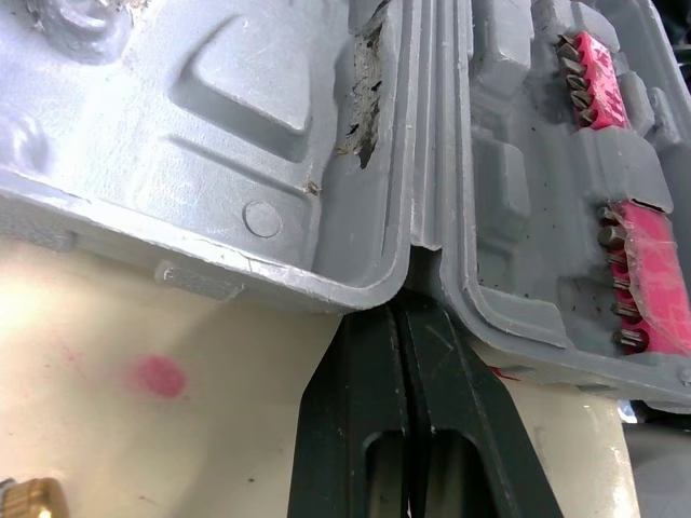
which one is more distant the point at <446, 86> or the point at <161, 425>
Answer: The point at <446, 86>.
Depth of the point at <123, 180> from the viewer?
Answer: ~8.6 centimeters.
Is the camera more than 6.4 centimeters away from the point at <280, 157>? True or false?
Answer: True.
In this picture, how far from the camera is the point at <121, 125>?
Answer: ~8.9 centimeters.
